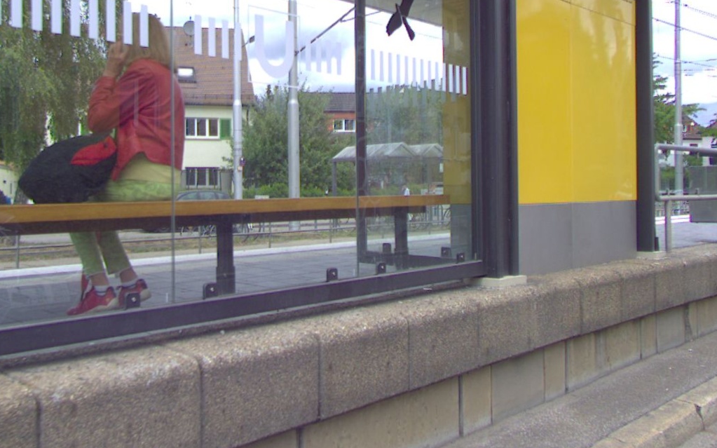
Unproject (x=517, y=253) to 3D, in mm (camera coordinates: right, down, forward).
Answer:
(908, 157, 4351)

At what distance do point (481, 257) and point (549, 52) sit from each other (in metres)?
1.56

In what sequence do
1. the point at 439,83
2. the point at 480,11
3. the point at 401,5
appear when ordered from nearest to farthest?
the point at 401,5 < the point at 439,83 < the point at 480,11

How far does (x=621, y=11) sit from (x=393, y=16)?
9.45 feet

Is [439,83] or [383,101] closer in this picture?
[439,83]

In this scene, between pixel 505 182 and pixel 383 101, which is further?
pixel 383 101

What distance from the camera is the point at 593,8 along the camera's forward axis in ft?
17.7

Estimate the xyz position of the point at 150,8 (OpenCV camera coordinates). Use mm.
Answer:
(-766, -768, 2455)

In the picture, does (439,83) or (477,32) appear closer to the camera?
(439,83)

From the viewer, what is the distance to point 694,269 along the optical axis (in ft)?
20.0

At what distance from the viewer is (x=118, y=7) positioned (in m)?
2.32

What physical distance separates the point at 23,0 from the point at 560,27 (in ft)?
12.7

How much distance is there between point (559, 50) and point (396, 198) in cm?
188

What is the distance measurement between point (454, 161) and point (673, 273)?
2106 millimetres

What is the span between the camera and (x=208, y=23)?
8.75ft

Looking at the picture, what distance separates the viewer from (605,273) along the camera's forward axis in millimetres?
4926

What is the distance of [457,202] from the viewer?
426cm

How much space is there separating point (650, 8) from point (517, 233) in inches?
110

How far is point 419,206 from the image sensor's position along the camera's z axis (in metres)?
4.11

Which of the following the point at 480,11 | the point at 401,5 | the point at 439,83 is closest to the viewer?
the point at 401,5

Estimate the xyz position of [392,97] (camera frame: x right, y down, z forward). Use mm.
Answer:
(208, -801, 4622)

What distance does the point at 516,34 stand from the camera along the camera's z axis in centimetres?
439

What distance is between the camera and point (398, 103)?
15.3 ft
